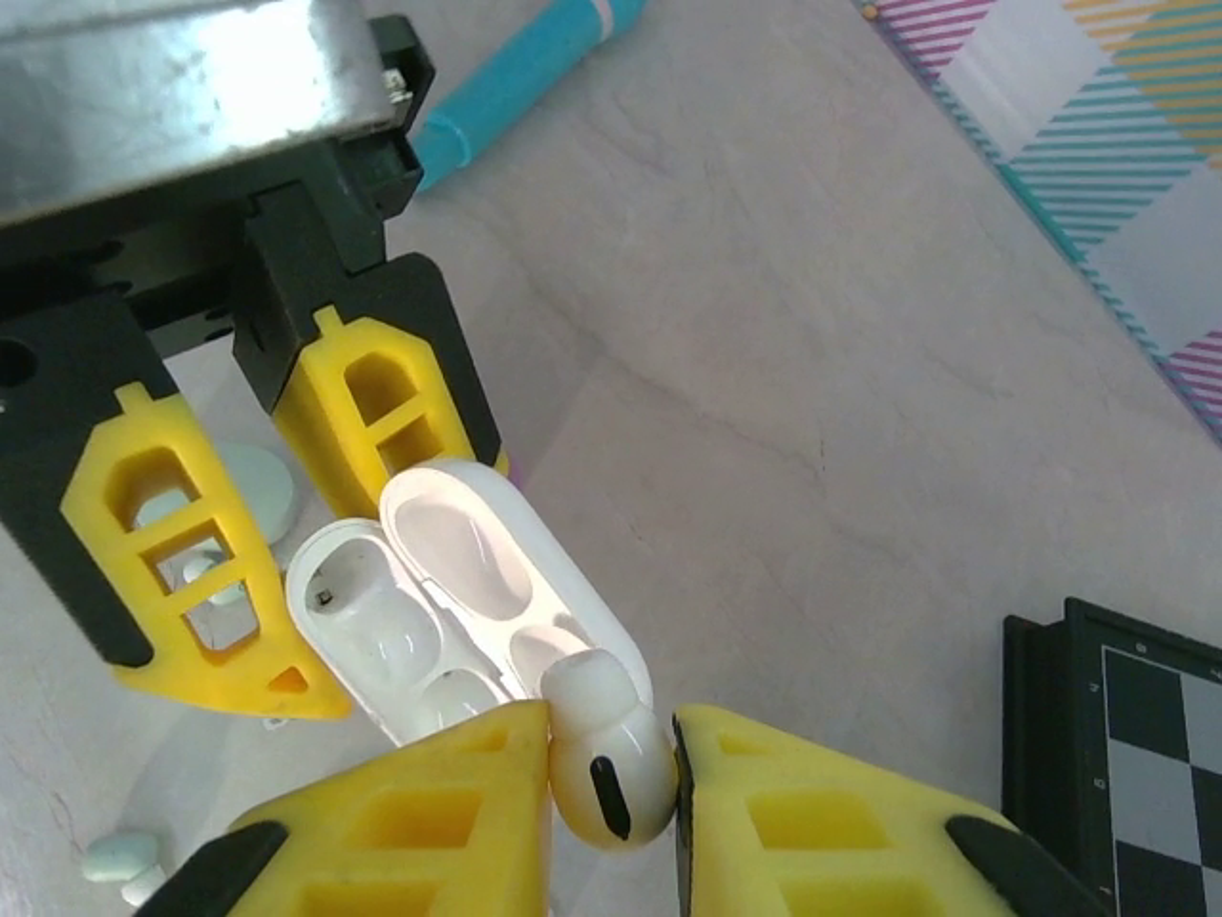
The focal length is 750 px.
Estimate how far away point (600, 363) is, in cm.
38.2
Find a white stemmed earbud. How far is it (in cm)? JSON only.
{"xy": [613, 755], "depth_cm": 8.4}
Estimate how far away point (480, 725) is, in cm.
8.2
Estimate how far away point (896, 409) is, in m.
0.416
